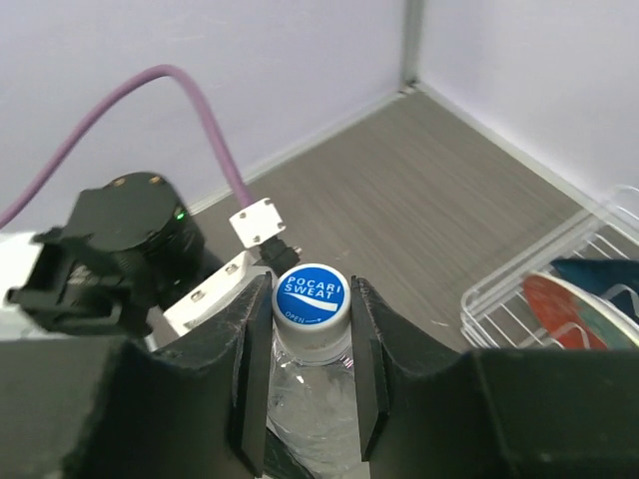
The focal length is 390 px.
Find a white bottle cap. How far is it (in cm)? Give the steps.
Location: (312, 294)
Endpoints: (311, 263), (311, 362)
Size in pixels = 362 - 263 = 99 px
Physical size ~ 3.4 cm
Distance = focal length * physical size / size in pixels = 390 * 3.4 / 99 = 13.4 cm
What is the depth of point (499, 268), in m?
0.60
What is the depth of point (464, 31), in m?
0.70
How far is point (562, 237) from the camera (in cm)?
61.7
